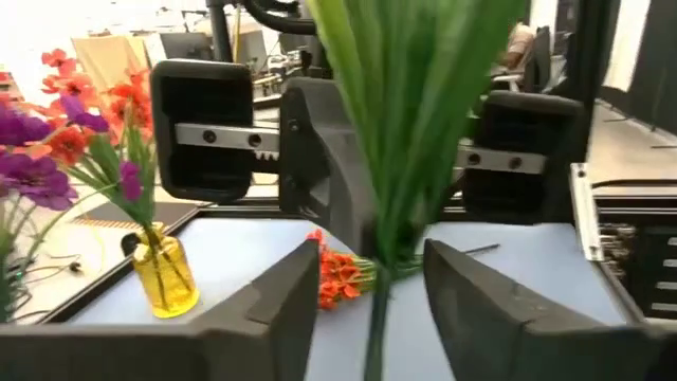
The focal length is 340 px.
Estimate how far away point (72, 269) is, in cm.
231.3
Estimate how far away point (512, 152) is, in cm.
16.1
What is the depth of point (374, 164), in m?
0.089
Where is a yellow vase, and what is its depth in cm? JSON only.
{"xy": [159, 259], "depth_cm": 45.2}
